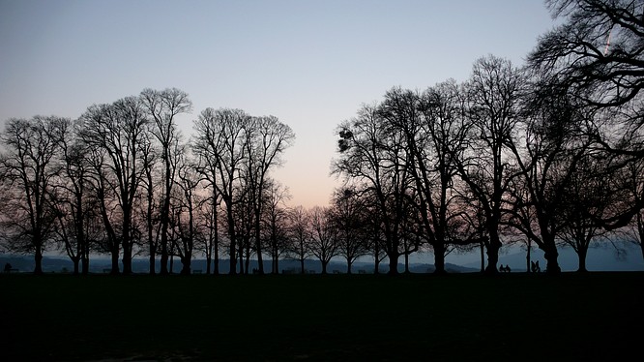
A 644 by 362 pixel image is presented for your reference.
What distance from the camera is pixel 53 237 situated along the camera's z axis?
59.8 m

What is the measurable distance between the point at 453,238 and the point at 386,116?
12.0 metres

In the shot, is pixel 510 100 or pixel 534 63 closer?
pixel 534 63

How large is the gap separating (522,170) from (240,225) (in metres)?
35.7

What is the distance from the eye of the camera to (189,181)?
50.6 meters

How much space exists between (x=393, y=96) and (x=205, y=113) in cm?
2155

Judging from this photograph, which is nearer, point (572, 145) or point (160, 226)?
point (572, 145)

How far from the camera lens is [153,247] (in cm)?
4812

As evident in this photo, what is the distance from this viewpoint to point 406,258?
212ft

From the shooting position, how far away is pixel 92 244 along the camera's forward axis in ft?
207

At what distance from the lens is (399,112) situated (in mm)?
40094

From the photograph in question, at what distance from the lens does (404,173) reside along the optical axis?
42406 mm

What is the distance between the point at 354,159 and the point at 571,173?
23.1 m

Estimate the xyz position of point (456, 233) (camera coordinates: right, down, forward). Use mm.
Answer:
(13560, 5298, 46781)

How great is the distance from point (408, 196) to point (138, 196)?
89.4 ft

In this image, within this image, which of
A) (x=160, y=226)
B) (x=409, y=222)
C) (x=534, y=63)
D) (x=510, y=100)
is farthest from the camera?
(x=160, y=226)

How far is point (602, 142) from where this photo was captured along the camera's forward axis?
19.0 metres

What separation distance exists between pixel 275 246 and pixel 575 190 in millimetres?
40041

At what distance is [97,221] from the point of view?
53.2 m

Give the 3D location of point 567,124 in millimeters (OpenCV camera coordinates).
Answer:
(9810, -2264, 18625)

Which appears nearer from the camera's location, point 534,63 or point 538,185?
point 534,63

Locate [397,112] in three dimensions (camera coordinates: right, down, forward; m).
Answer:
(6.55, -5.89, 40.19)

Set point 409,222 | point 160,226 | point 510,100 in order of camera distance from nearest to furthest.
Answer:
point 510,100, point 409,222, point 160,226
